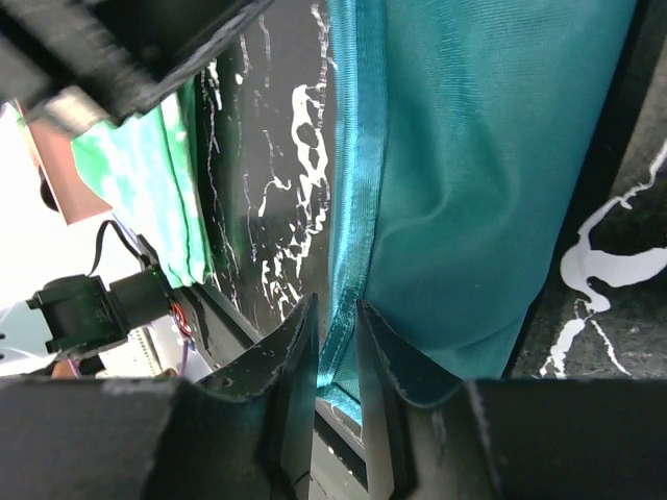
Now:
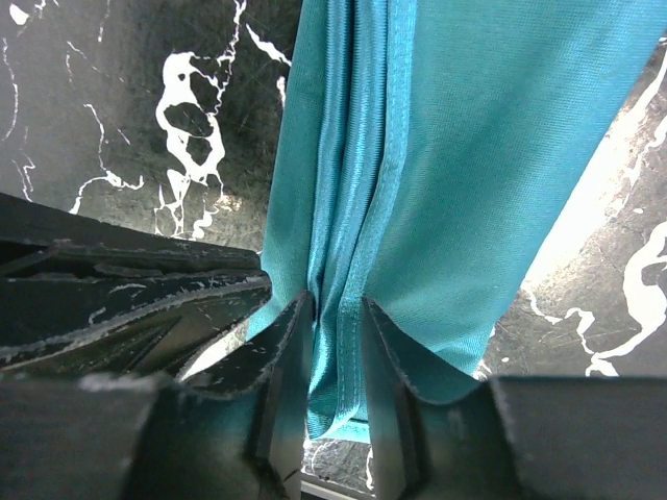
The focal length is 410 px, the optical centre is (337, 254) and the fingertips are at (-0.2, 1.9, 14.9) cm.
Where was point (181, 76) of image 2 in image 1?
[302, 103]
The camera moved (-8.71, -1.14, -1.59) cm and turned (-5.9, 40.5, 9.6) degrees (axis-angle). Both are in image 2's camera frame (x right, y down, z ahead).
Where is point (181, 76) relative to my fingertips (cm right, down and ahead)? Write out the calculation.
In image 1: (302, 103)
Lens distortion: small
Corrected for the turn = (302, 103) rotated by (5.9, -40.5, -9.6) degrees = (-146, 11)
Shift in x = -146 - 181 = -327 px
Pixels from centre = -146 - 337 = -483 px
Depth = (focal length * move right - pixels from centre * move ahead) / shift = (410 * (-8.71) - (-483) * (-1.59)) / (-327) = (-3571.1 - 767.97) / (-327) = -4339.07 / (-327) = 13.3 cm
Right of the camera = (x - centre x) * depth / focal length = (181 - 337) * 13.3 / 410 = -5.1 cm
Down from the camera = (y - centre y) * depth / focal length = (76 - 254) * 13.3 / 410 = -5.8 cm
Offset = (right, down, depth) - fingertips = (-5.1, -5.8, 13.3) - (-0.2, 1.9, 14.9) = (-4.9, -7.7, -1.6) cm
If I closed now, would that point be between the fingertips? no
